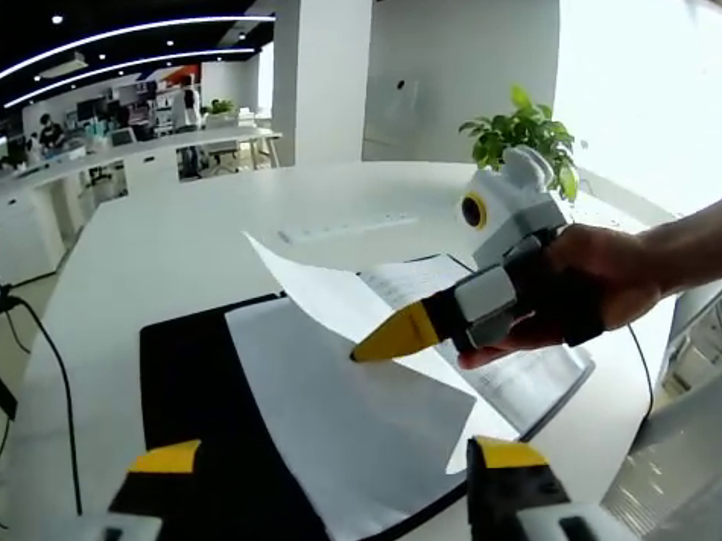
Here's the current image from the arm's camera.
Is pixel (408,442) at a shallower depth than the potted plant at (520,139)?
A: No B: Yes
B
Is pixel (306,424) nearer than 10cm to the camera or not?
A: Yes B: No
B
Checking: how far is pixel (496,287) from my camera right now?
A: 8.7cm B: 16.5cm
B
